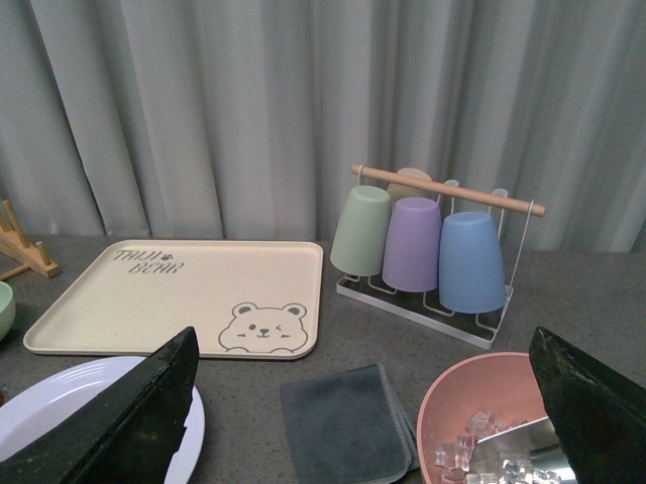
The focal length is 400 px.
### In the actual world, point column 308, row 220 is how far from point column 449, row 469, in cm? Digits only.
48.6

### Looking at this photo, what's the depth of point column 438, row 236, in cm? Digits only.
49.0

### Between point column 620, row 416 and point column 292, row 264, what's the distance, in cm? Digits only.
61.9

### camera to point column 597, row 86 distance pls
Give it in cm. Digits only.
59.0

